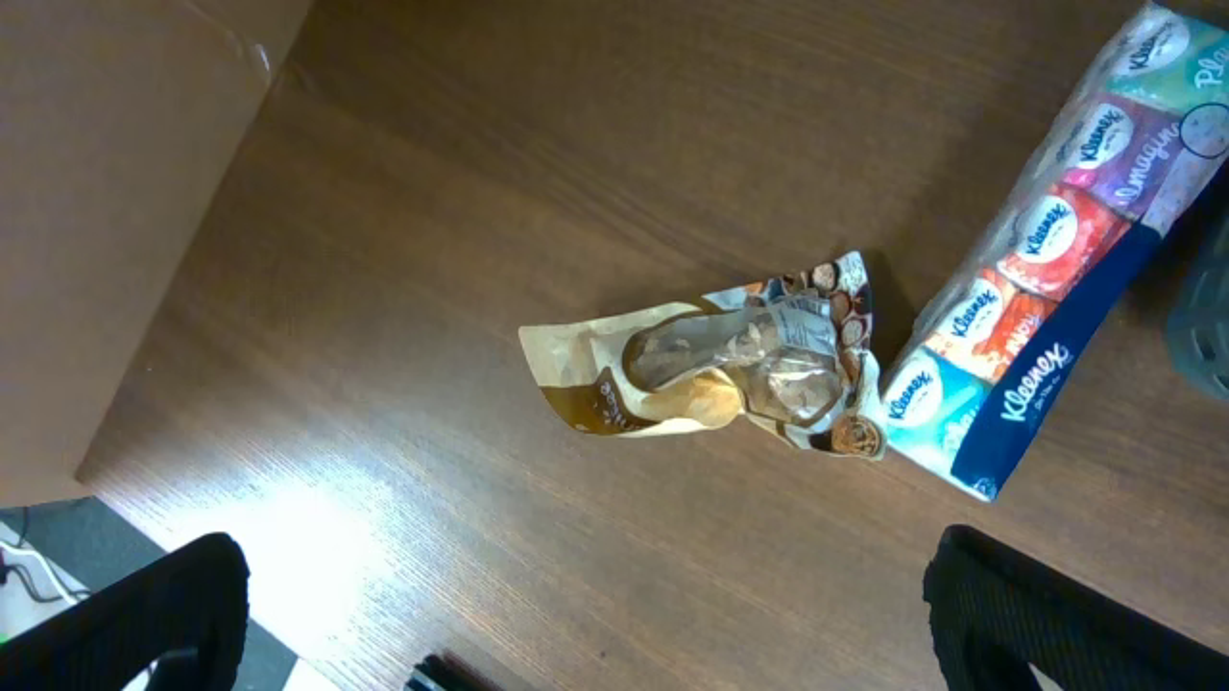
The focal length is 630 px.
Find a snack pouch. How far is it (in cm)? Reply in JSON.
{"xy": [753, 352], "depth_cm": 36.1}
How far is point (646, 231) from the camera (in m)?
0.43
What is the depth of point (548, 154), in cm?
46.1
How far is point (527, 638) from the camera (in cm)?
42.1
